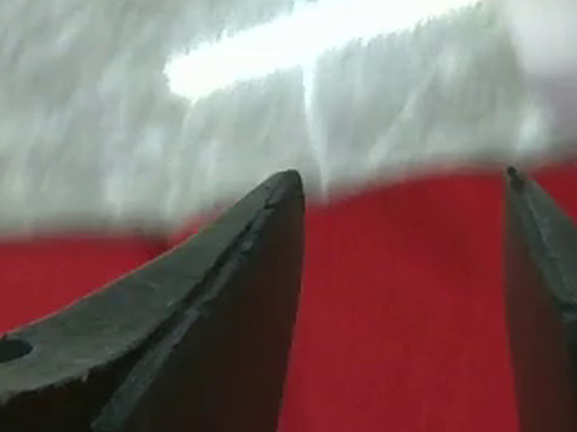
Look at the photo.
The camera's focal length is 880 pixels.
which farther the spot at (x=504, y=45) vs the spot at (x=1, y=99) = spot at (x=1, y=99)
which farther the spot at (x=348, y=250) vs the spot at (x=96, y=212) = spot at (x=96, y=212)
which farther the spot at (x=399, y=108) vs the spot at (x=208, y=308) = spot at (x=399, y=108)
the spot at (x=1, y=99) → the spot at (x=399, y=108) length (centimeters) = 14
